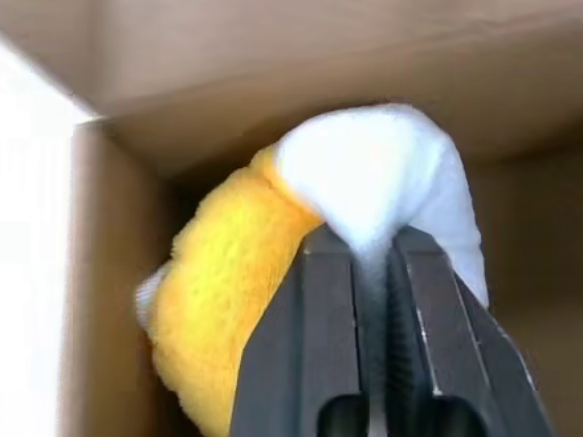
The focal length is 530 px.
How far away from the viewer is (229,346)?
9.5cm

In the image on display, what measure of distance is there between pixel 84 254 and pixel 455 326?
0.072 metres

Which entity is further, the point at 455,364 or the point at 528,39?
the point at 528,39

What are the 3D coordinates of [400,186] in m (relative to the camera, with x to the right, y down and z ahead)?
(0.019, -0.006, 0.088)

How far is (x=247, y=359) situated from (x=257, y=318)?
0.030m

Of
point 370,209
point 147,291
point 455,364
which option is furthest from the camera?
point 147,291

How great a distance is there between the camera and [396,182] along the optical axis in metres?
0.088

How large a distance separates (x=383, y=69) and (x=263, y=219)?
0.126ft

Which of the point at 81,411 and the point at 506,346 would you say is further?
the point at 81,411

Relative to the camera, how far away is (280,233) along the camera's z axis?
9.6 centimetres

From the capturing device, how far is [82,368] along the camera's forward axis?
0.098 m

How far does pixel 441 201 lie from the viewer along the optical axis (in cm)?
9.5

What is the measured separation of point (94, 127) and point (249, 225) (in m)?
0.038

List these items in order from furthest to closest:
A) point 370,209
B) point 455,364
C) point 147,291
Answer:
point 147,291
point 370,209
point 455,364

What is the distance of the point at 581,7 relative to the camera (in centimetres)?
9.0

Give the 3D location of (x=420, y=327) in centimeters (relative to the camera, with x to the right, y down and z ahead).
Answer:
(1.6, 1.3, 6.4)

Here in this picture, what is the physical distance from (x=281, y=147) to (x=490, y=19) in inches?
1.84

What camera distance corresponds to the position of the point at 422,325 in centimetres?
6.4

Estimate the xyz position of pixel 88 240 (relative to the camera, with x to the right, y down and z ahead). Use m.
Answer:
(-0.039, 0.004, 0.104)

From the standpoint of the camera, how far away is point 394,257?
78mm

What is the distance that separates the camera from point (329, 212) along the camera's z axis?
88mm

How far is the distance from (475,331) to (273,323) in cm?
2.5
